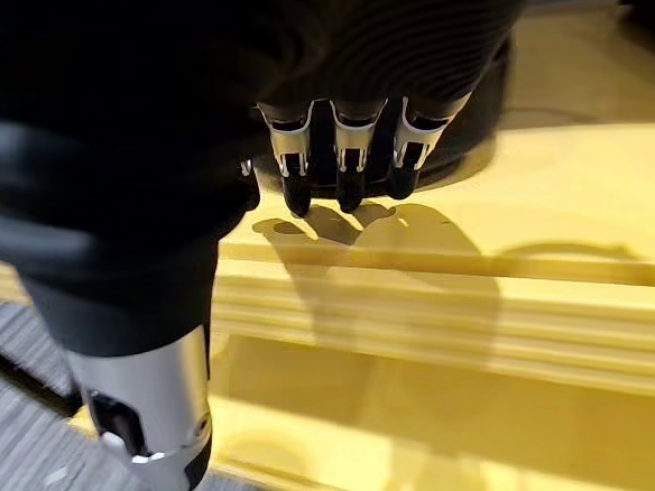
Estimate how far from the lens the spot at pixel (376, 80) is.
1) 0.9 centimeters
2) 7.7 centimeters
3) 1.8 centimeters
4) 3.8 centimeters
2
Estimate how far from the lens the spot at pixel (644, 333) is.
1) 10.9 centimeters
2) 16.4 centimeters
1
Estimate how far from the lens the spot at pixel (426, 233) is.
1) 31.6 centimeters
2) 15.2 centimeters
2
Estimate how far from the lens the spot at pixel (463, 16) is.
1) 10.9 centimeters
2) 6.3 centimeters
2
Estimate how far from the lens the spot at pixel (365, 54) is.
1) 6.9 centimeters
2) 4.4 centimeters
1
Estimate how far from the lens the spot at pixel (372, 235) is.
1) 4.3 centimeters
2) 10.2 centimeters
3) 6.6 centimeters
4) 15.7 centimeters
4
